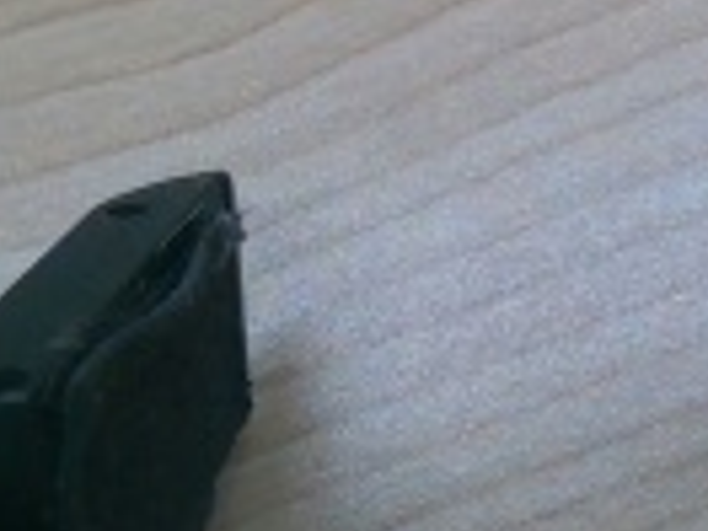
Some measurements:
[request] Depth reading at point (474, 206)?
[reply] 12.1 centimetres.
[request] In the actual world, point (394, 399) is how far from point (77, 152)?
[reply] 4.3 centimetres.
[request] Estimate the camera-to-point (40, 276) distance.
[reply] 8.2 centimetres.
